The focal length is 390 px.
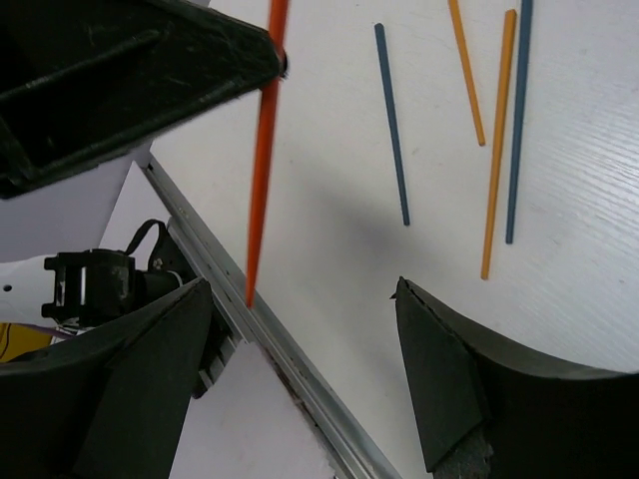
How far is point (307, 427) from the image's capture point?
34.1cm

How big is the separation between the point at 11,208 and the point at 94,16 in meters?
0.646

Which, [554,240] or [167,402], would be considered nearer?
[167,402]

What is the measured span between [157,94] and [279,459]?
341 millimetres

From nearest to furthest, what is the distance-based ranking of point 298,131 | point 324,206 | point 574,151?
point 574,151
point 324,206
point 298,131

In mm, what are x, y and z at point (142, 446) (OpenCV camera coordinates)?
(-42, 48, 92)

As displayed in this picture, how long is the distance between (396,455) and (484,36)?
0.317 metres

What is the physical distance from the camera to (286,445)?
35.3 cm

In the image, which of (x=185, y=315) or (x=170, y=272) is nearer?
(x=185, y=315)

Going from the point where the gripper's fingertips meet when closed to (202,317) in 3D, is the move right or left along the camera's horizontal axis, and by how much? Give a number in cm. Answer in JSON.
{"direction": "left", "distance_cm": 3.5}

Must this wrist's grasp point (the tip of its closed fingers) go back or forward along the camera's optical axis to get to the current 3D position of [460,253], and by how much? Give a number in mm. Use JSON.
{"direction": "forward", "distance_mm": 127}

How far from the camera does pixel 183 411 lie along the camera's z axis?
0.392 feet

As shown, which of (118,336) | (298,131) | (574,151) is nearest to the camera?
(118,336)

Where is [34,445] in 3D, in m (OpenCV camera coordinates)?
(-0.045, 0.031, 0.060)

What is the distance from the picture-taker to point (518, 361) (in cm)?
7.4

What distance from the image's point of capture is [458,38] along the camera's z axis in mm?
297

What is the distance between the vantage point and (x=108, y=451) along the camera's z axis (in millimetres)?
77

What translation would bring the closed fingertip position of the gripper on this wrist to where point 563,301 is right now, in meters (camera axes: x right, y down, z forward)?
(0.152, 0.017, 0.081)

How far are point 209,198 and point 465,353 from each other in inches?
18.36

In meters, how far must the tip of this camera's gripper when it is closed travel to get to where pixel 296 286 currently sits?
0.233

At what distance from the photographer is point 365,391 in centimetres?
31.3

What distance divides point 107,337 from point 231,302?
364mm

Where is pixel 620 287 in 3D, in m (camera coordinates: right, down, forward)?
(0.166, 0.023, 0.214)

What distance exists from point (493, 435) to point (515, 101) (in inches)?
10.08

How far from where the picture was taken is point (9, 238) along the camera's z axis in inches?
24.70

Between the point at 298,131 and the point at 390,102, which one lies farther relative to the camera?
the point at 298,131

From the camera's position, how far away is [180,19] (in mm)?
113
